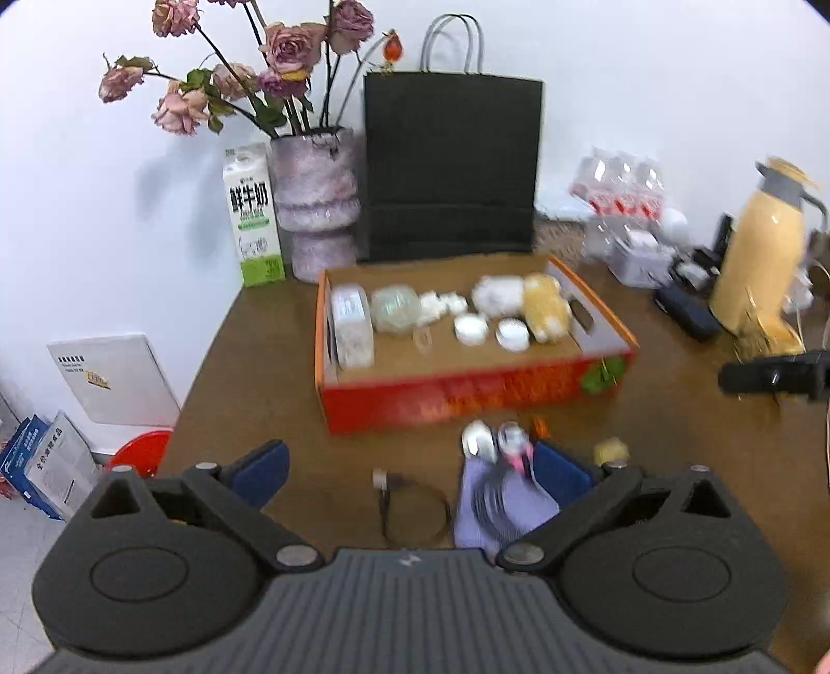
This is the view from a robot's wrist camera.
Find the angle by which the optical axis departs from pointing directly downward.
around 53 deg
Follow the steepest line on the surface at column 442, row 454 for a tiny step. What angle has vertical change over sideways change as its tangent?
around 0 deg
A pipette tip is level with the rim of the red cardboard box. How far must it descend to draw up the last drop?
around 6.8 cm
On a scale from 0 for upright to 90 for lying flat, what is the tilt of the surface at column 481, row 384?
around 3 deg
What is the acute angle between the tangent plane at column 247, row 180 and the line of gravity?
around 5 deg
